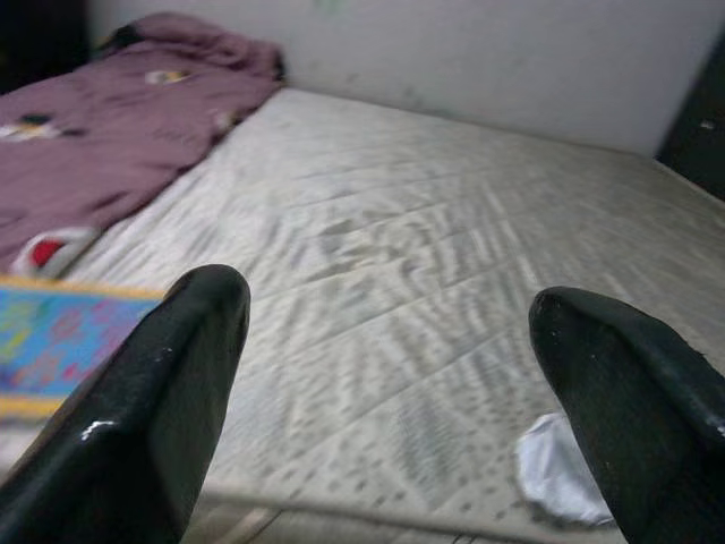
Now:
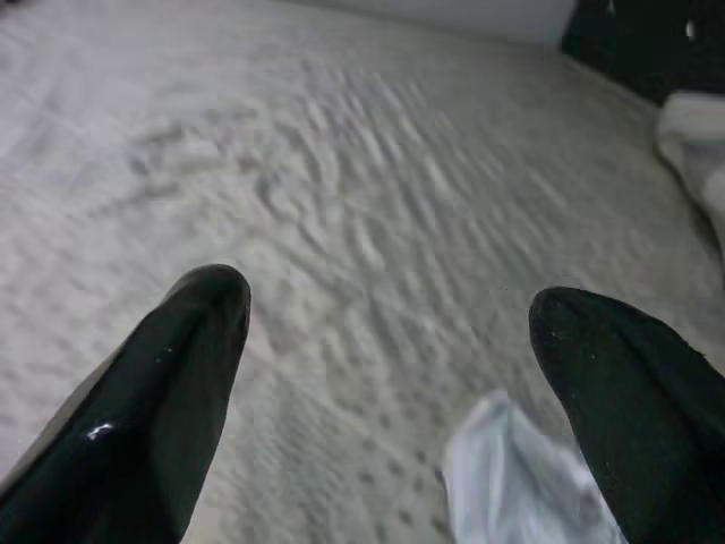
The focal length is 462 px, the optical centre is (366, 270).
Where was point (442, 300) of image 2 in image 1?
[524, 360]
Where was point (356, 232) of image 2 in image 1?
[467, 308]
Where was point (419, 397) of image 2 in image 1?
[504, 414]
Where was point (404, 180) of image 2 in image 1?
[503, 273]
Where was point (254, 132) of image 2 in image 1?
[396, 228]
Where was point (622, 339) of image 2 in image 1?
on the gripper
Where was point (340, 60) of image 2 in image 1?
[457, 170]
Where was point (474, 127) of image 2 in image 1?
[562, 232]
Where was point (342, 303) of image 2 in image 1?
[458, 352]
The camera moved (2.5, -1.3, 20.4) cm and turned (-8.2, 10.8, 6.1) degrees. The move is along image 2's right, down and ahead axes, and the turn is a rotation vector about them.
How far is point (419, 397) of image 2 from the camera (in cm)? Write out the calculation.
Match in image 1: (504, 414)
Lens distortion: small
Without the rotation = (504, 414) rotated by (8.2, -10.8, -6.1) degrees = (420, 330)
Shift in y = 330 - 397 = -67 px
Pixels from centre = 330 - 270 = 60 px
Depth = (focal length × move down - pixels from centre × move ahead) / shift = (462 × (-1.3) - 60 × 20.4) / (-67) = (-600.6 - 1224) / (-67) = -1824.6 / (-67) = 27.2 cm
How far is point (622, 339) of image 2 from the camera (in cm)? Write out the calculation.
Match in image 1: it moves with the camera, so can't triangulate
Depth ≈ 7.2 cm
